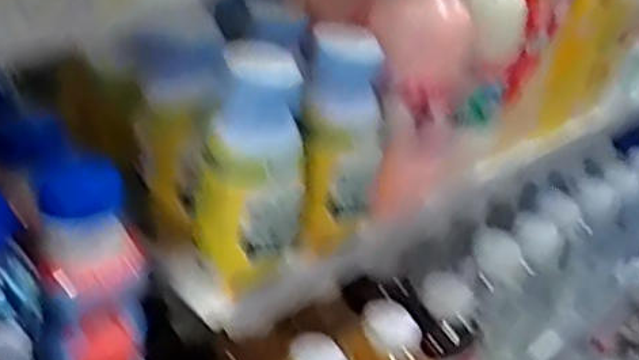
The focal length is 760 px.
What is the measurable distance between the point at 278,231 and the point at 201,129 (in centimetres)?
6.9

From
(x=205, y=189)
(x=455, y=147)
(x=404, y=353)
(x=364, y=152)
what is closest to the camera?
(x=205, y=189)

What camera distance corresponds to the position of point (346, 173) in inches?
17.30

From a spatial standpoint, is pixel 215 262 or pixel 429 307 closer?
pixel 215 262

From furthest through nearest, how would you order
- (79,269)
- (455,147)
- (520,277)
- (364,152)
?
(520,277), (455,147), (364,152), (79,269)

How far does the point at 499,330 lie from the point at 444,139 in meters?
0.28

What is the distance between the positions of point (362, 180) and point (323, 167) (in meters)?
0.03

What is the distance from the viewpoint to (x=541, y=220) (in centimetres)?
73.9

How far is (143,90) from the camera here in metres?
0.41

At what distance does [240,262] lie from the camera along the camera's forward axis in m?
0.41

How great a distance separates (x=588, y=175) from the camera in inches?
32.51

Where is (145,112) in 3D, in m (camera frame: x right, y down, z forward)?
(-0.096, -0.038, 0.419)

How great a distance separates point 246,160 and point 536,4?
27.2 centimetres

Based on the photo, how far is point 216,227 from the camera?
1.330 ft

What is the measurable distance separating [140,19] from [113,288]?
0.472 feet

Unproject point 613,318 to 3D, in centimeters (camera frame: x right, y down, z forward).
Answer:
(45.7, 21.5, 117.9)

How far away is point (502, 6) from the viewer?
1.677ft

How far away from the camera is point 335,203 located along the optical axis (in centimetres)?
44.6

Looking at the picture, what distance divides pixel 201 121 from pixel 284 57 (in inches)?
2.16

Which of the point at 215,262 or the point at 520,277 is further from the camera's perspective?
the point at 520,277

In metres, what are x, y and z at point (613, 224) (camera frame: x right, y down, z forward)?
(0.336, 0.051, 0.868)

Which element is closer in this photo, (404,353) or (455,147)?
(455,147)

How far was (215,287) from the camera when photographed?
1.391 ft
